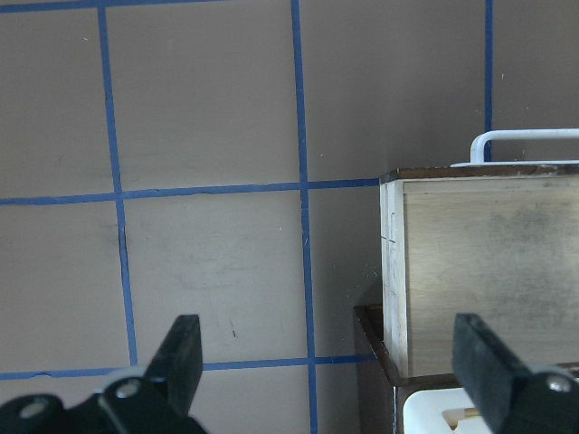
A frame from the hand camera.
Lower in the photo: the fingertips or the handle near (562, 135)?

the fingertips

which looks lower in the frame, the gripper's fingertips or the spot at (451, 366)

the spot at (451, 366)

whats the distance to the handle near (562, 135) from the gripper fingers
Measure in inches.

14.0 inches

